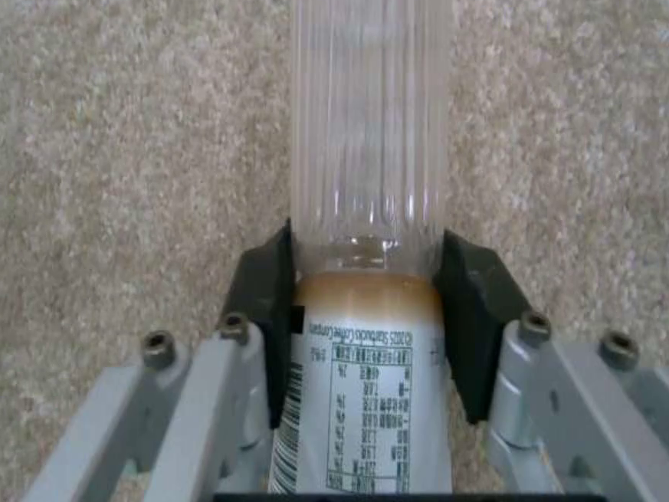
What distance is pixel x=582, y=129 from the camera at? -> 14.3 centimetres
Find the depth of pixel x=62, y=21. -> 16.4 centimetres
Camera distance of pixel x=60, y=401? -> 14.2 centimetres
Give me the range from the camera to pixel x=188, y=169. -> 15.1 centimetres
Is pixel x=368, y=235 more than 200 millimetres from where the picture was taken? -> no
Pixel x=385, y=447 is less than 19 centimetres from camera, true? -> yes
